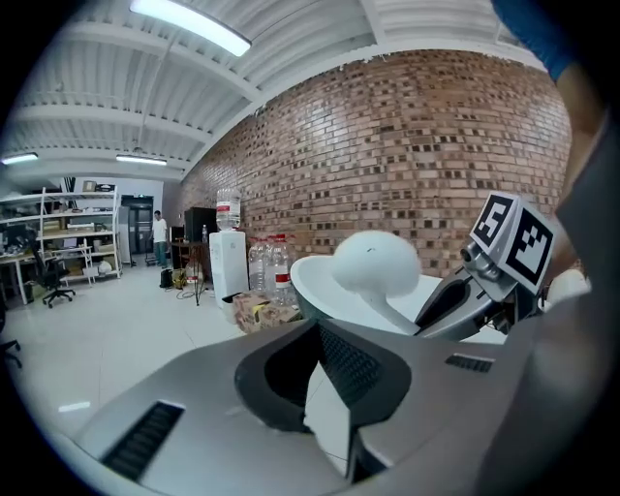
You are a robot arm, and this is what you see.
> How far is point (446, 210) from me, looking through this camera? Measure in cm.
69.3cm
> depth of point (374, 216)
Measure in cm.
92.8cm
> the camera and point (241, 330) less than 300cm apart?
yes
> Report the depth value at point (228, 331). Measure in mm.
1044mm
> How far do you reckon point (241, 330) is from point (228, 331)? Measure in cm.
12.1cm
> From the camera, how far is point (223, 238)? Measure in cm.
129.4cm
